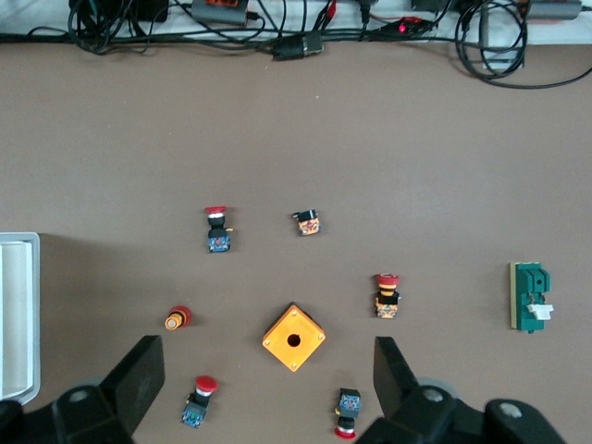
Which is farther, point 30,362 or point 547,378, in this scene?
point 547,378

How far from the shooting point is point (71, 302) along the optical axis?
63.0 cm

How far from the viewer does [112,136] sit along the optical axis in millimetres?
632

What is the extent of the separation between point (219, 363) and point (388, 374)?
0.574 m

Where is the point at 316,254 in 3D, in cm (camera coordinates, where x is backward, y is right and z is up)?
(-64.6, 3.3, -5.2)

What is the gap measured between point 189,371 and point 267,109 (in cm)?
49.0

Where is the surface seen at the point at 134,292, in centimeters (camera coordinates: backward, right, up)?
(-63.4, -29.2, -11.9)

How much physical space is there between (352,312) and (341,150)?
0.293 m

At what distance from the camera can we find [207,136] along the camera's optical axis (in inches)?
25.15

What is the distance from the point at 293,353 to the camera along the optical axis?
0.583 metres

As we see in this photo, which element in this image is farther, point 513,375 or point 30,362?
point 513,375

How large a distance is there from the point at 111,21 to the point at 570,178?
863mm

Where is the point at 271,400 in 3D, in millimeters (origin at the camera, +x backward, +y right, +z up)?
(-643, -49, -315)

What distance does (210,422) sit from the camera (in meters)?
0.639

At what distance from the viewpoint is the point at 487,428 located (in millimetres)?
97

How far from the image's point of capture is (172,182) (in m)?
0.637

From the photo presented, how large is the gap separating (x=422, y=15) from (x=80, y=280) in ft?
2.558

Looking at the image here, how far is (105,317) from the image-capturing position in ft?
2.075

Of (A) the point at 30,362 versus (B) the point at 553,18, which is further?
(B) the point at 553,18

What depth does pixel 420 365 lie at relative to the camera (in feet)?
2.140

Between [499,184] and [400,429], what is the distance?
0.680m
